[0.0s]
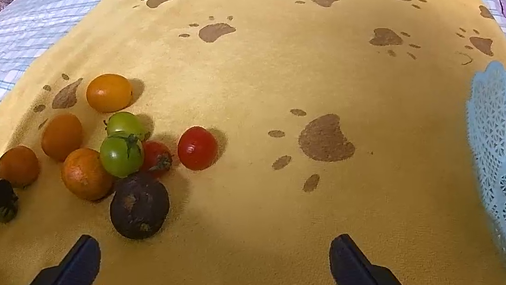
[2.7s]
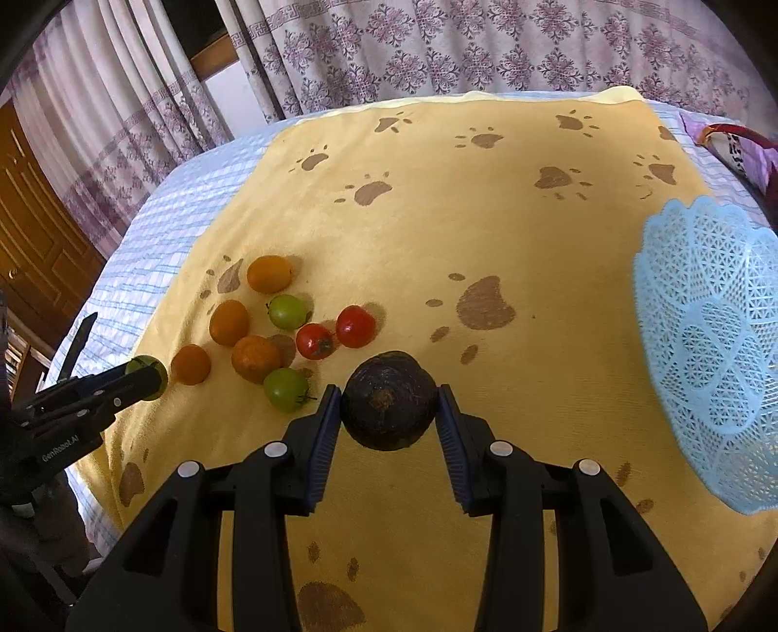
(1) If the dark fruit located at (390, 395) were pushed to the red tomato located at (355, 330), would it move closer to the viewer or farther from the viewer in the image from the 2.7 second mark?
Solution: farther
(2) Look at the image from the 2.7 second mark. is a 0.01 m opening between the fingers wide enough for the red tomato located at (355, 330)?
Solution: no
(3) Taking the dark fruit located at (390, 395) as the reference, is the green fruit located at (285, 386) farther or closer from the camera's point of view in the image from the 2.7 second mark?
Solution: farther
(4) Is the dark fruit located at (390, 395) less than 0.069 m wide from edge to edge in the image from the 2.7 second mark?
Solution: yes
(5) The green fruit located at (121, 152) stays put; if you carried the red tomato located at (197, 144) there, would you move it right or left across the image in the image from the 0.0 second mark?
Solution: left
